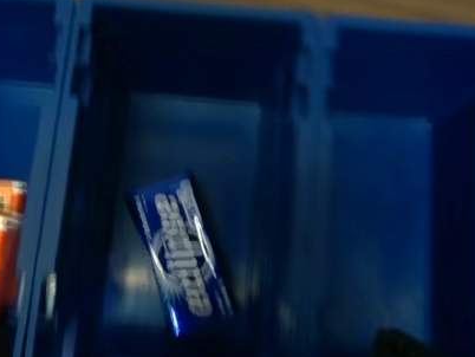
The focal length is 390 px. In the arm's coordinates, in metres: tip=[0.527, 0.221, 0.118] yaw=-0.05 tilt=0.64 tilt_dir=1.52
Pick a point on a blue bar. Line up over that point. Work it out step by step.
Blue bar: at (182, 253)
Spot straight below the gripper: (196, 298)
Error right in the image ~ -0.007 m
Error up in the image ~ 0.022 m
Image right, in the arm's axes = (cos(yaw), sin(yaw)) = (cos(-0.05), sin(-0.05)) = (0.999, -0.050)
Image up, in the arm's axes = (-sin(yaw), cos(yaw)) = (0.050, 0.999)
Move = error right * image right + error up * image up = -0.007 * (0.999, -0.050) + 0.022 * (0.050, 0.999) = (-0.006, 0.022) m
Target = tip + move = (0.527, 0.221) + (-0.006, 0.022) = (0.521, 0.243) m
Distance to move = sqrt((-0.006)**2 + 0.022**2) = 0.023 m
Already lined up (within 0.02 m)? 0.023 >= 0.02, so no
